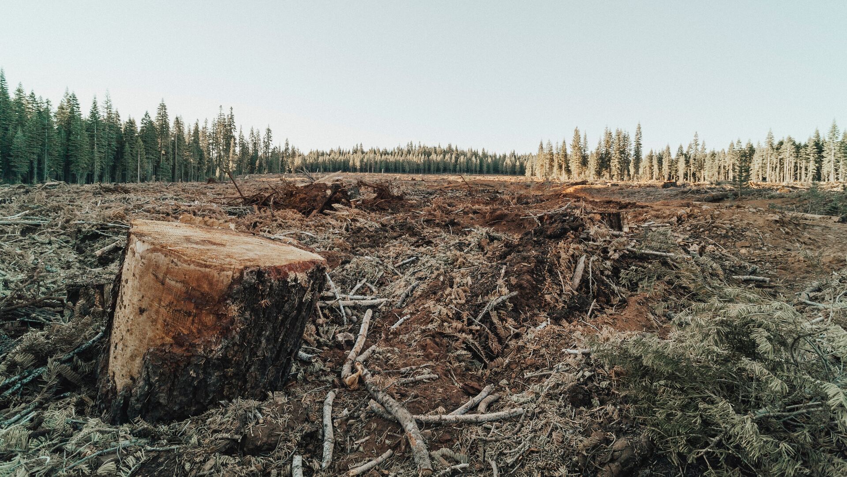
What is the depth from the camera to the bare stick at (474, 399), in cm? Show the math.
Edge pixels: (453, 415), (494, 384)
Physical span across the view: about 44.7 cm
Span in pixels = sqrt((494 - 453)^2 + (415 - 384)^2) = 51 px
Focal length: about 370 px
Distance = focal length * physical span / span in pixels = 370 * 44.7 / 51 = 324.3 cm
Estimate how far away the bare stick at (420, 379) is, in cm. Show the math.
Edge pixels: (398, 381), (438, 376)
Physical span across the view: about 39.8 cm
Span in pixels = sqrt((438 - 398)^2 + (381 - 376)^2) = 40 px
Distance = focal length * physical span / span in pixels = 370 * 39.8 / 40 = 368.1 cm
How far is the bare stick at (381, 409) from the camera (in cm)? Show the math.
Edge pixels: (368, 403), (395, 421)
Physical span across the view: about 27.8 cm
Span in pixels = sqrt((395 - 368)^2 + (421 - 403)^2) = 32 px
Distance = focal length * physical span / span in pixels = 370 * 27.8 / 32 = 321.4 cm
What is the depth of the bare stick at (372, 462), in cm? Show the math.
Edge pixels: (346, 476), (393, 451)
Physical span across the view: about 37.5 cm
Span in pixels = sqrt((393 - 346)^2 + (476 - 451)^2) = 53 px
Distance = focal length * physical span / span in pixels = 370 * 37.5 / 53 = 261.8 cm
